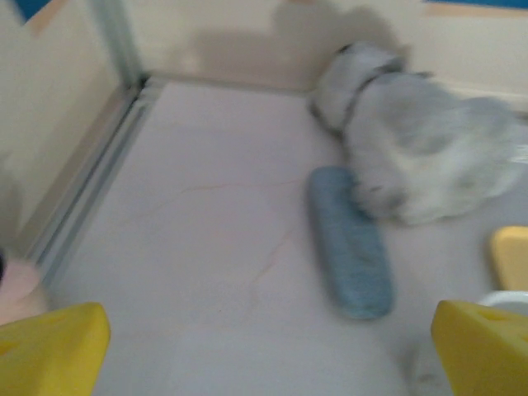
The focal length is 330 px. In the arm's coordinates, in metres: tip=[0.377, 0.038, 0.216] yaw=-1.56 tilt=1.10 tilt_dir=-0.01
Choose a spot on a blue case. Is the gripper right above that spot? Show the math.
Blue case: at (348, 243)
Where the gripper would land: below the image
Error right in the image ~ 0.079 m
Error up in the image ~ 0.115 m
Image right, in the arm's axes = (cos(yaw), sin(yaw)) = (cos(-1.56), sin(-1.56)) = (0.011, -1.000)
Image up, in the arm's axes = (-sin(yaw), cos(yaw)) = (1.000, 0.011)
Move = error right * image right + error up * image up = 0.079 * (0.011, -1.000) + 0.115 * (1.000, 0.011) = (0.116, -0.078) m
New position = tip + move = (0.377, 0.038) + (0.116, -0.078) = (0.493, -0.040) m
Distance to move = sqrt(0.116**2 + (-0.078)**2) = 0.140 m
Lined up (within 0.02 m)? 0.140 >= 0.02, so no
